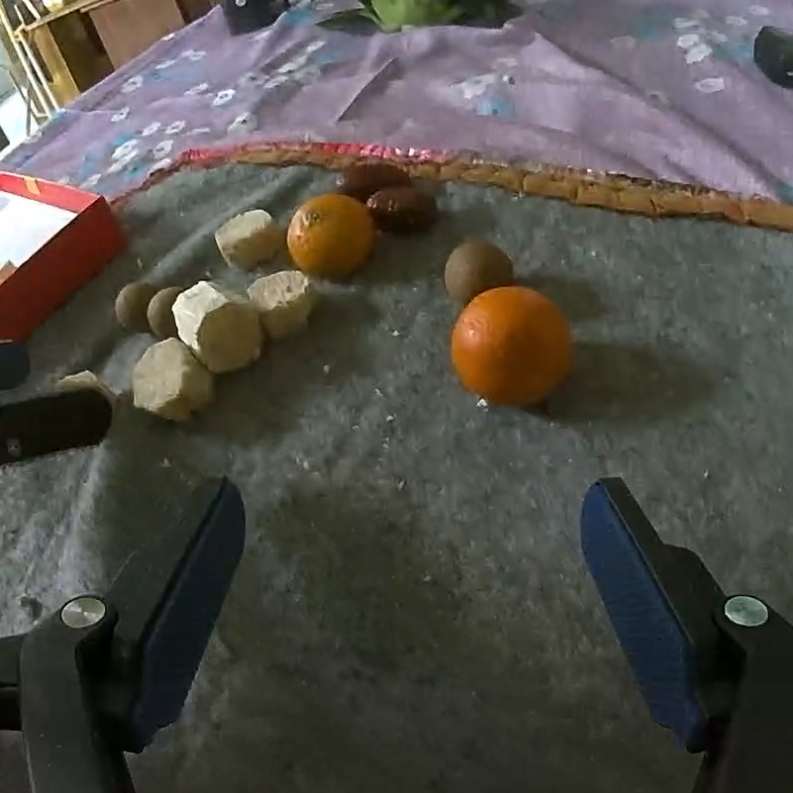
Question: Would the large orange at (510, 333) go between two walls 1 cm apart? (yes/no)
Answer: No.

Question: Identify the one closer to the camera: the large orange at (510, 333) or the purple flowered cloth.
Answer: The large orange.

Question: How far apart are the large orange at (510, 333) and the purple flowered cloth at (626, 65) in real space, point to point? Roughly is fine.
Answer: 26 cm.

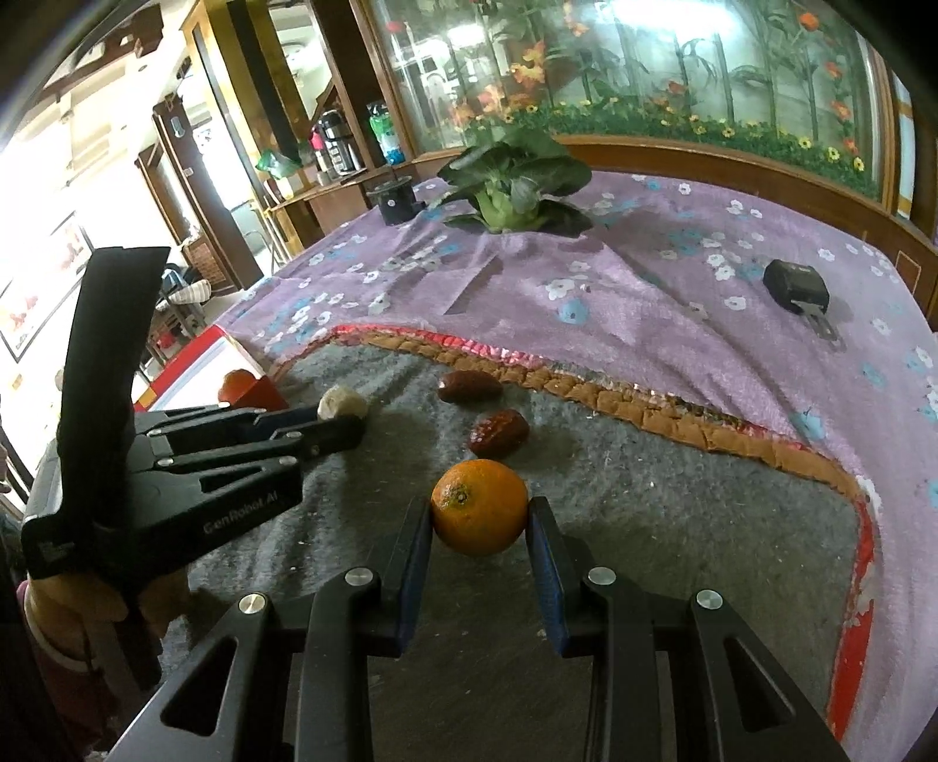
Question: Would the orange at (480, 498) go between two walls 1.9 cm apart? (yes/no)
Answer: No.

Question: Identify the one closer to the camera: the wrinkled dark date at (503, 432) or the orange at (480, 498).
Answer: The orange.

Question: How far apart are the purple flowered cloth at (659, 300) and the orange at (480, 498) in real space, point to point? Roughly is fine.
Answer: 17 cm.

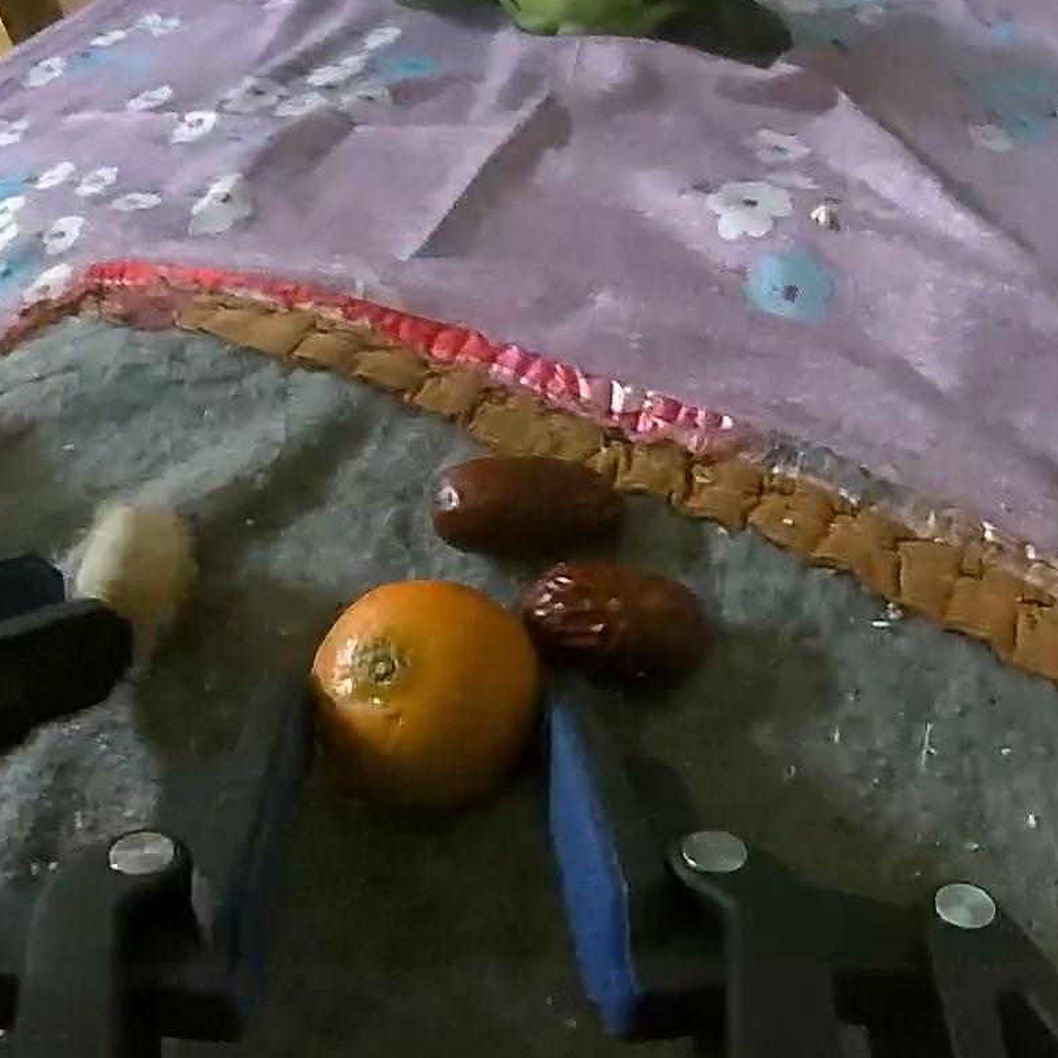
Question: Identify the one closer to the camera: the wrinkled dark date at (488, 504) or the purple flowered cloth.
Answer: The wrinkled dark date.

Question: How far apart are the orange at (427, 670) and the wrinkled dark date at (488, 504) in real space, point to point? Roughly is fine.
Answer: 4 cm.

